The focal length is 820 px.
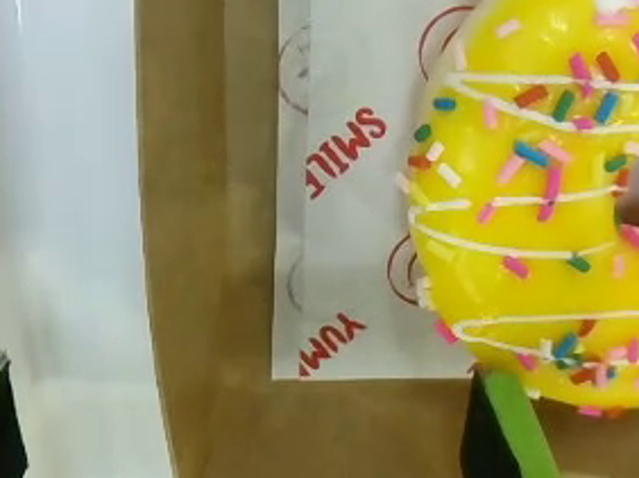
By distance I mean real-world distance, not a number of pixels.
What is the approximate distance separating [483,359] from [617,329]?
2.5 cm

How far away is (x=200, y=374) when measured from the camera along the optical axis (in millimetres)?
156

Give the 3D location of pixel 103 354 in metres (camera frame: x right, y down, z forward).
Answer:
(-0.046, 0.025, 0.170)

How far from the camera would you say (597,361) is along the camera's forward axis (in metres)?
0.14

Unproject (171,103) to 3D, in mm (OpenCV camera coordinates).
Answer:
(-23, -21, 127)

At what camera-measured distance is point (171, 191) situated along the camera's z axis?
0.13 metres

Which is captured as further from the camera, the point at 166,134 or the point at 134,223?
the point at 134,223

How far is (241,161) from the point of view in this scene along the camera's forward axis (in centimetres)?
15.4

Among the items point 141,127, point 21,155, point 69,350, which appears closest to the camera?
point 141,127

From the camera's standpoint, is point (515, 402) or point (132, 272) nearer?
point (515, 402)

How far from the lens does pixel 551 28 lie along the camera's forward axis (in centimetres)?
11.9

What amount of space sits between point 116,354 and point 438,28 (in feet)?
0.31

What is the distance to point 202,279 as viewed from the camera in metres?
0.15

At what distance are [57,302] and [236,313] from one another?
37 mm

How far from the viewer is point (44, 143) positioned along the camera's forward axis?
148mm

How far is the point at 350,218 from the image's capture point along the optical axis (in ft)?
0.53

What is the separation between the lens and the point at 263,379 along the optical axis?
0.572 feet

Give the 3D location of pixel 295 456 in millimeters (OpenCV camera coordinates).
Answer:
(-4, 44, 163)

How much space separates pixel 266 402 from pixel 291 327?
1.7cm

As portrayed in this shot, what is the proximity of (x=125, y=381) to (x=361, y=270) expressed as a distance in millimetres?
57

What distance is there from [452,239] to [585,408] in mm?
49

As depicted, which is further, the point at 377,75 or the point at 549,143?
the point at 377,75

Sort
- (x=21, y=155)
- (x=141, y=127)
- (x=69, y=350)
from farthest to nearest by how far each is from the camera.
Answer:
(x=69, y=350) > (x=21, y=155) > (x=141, y=127)
